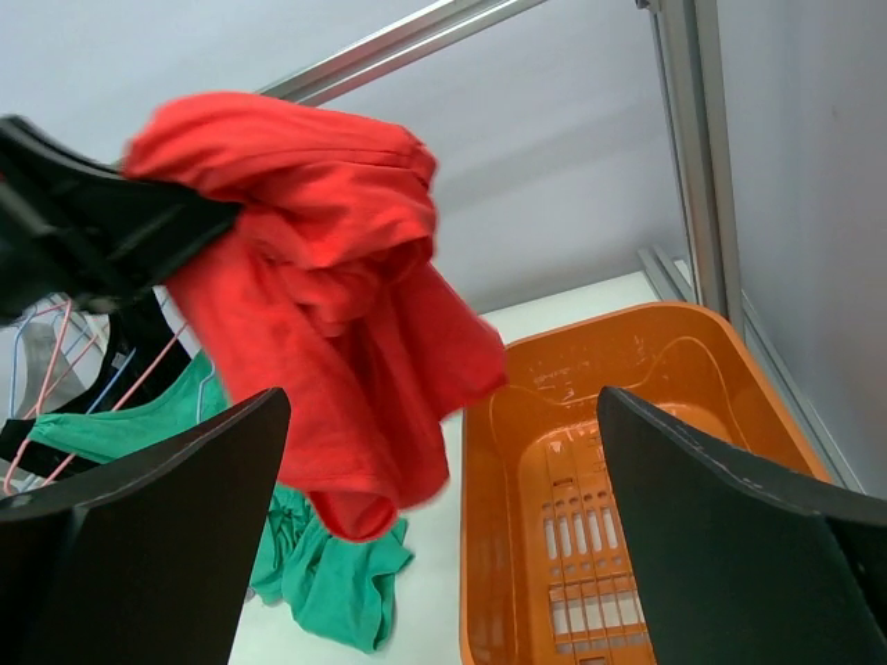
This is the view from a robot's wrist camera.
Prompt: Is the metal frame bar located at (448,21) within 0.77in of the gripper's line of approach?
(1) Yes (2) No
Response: 2

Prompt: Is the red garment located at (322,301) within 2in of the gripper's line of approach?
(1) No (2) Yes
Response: 1

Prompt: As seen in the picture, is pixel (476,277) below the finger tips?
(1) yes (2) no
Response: 2

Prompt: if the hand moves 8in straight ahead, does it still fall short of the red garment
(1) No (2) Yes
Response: 1

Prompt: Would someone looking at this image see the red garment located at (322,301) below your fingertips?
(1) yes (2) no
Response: 2

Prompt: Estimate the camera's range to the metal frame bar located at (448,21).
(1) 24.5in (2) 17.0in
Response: 2

